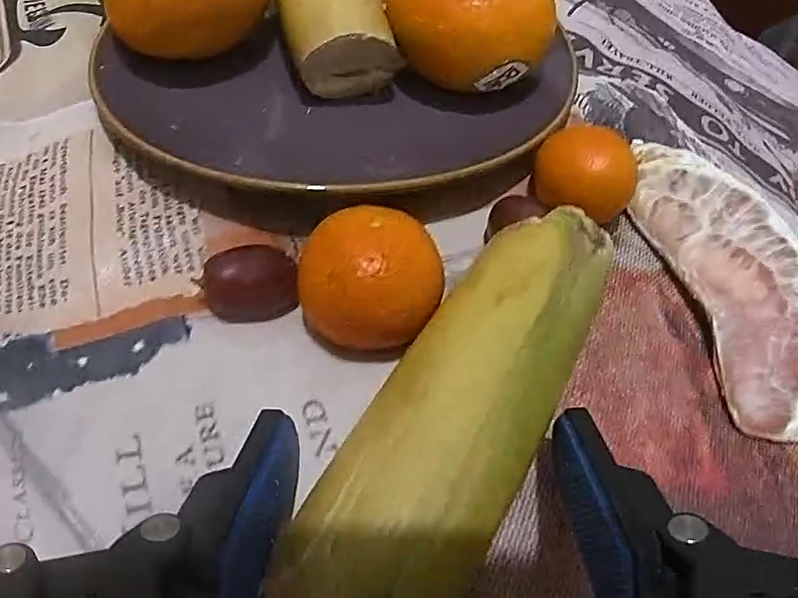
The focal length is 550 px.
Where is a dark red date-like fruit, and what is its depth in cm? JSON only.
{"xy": [250, 283], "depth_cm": 13.6}
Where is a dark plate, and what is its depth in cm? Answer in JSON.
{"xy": [236, 117], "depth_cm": 17.9}
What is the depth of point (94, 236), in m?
0.144
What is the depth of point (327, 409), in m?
0.129
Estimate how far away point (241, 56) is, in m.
0.199
